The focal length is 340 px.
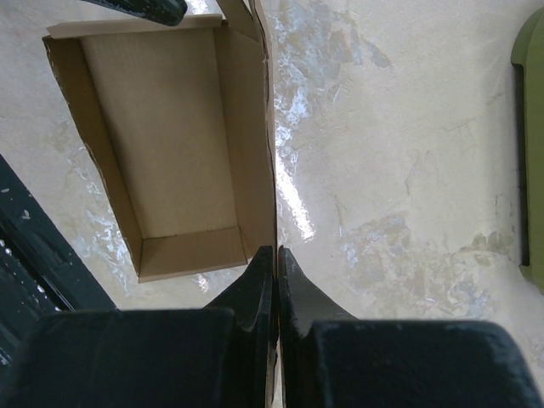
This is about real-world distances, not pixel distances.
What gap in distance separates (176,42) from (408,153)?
0.240 metres

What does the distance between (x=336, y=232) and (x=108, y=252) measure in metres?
0.219

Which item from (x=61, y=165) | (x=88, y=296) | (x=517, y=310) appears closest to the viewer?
(x=61, y=165)

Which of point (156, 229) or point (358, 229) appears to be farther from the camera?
point (358, 229)

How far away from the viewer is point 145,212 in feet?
0.948

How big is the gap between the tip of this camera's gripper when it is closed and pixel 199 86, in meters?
0.159

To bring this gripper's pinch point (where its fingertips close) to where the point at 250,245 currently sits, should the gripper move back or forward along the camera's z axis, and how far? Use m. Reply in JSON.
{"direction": "forward", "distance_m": 0.128}

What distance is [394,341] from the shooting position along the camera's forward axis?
0.103ft

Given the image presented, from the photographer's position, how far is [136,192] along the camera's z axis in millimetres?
279

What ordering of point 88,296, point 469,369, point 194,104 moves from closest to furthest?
point 469,369 → point 194,104 → point 88,296

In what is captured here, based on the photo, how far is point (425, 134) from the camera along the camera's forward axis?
13.43 inches

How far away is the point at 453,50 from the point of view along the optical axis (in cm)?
32.6

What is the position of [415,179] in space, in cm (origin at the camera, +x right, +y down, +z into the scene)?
(14.3, -3.1, 35.1)

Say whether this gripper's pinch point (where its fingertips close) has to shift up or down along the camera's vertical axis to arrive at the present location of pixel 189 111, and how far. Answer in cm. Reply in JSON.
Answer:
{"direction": "up", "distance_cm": 9.3}

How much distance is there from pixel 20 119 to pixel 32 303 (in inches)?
6.26

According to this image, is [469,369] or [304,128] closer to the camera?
[469,369]

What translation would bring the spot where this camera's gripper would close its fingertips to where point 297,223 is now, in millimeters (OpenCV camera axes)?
(20, -3, 185)

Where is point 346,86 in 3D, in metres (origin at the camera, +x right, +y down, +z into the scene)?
(0.063, -0.115, 0.312)

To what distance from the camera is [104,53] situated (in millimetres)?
220

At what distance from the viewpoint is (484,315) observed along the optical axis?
417 millimetres

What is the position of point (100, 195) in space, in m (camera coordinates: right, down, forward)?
(-0.155, -0.012, 0.289)

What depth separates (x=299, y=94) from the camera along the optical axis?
0.305 meters

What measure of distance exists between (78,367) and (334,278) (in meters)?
0.342

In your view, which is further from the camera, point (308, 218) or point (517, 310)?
point (517, 310)

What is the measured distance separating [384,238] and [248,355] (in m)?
0.332

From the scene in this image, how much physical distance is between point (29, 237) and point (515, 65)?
496 millimetres

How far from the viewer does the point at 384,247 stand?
0.362 m
